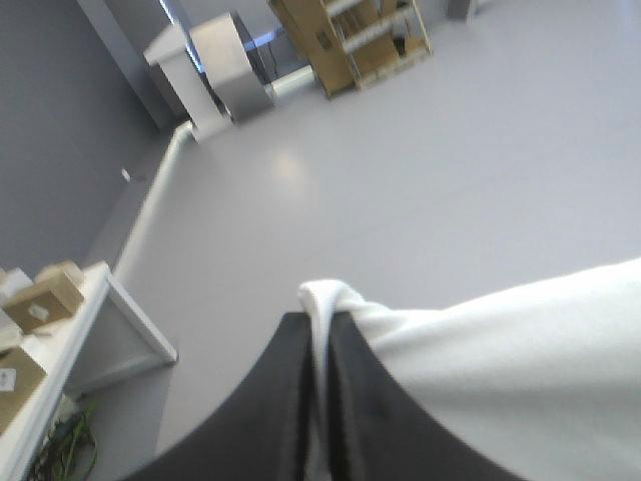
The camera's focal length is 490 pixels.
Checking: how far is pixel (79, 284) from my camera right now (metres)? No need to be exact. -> Around 2.00 m.
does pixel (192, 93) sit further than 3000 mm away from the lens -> Yes.
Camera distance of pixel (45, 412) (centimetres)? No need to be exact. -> 148 cm from the camera.
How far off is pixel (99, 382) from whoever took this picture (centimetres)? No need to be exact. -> About 236 cm.
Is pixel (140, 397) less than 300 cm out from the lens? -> Yes.
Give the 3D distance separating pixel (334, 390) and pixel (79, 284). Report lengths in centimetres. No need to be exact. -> Around 215 cm, point to point.
